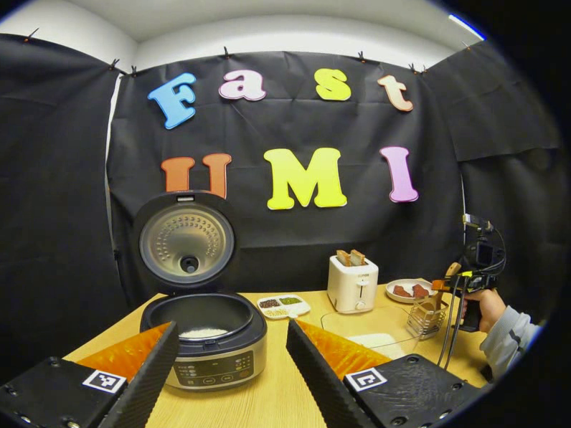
The depth of the spot at pixel x=255, y=134 is 932mm.
The distance from the camera to the spot at pixel x=294, y=264 exceeds that to the spot at pixel x=323, y=371 by 820mm.
The distance separating the spot at pixel x=359, y=81 and the spot at pixel x=255, y=134 is roughly 656mm.
The spot at pixel x=359, y=81 lies at roughly 955mm from the camera.
The distance separating the spot at pixel x=414, y=158 and the spot at pixel x=323, y=371 is roughly 1095mm.
The spot at pixel x=223, y=187 has a depth from the camera of 896mm.
The 3D distance between the spot at pixel x=133, y=130 and the spot at pixel x=223, y=187 comes to 559mm.
